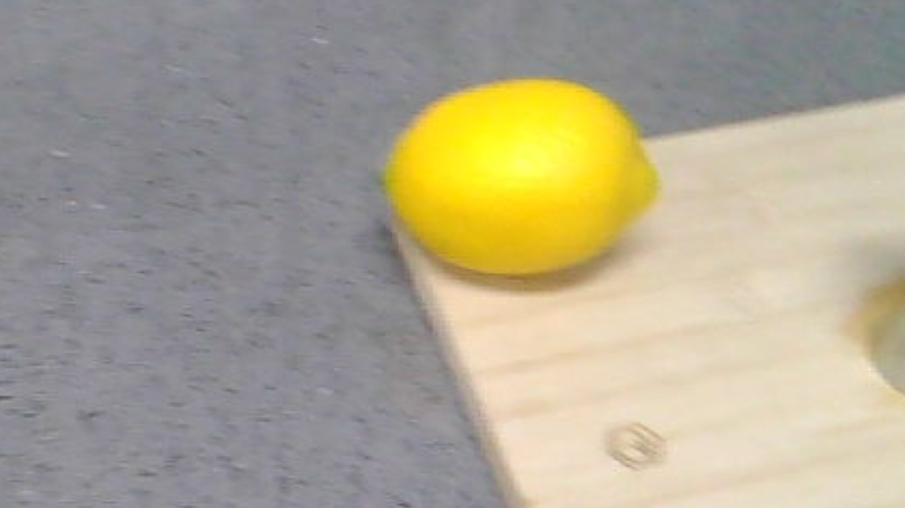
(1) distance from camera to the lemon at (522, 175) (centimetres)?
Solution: 33.3 cm.
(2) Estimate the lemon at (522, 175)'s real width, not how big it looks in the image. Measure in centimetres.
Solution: 8.2 cm.
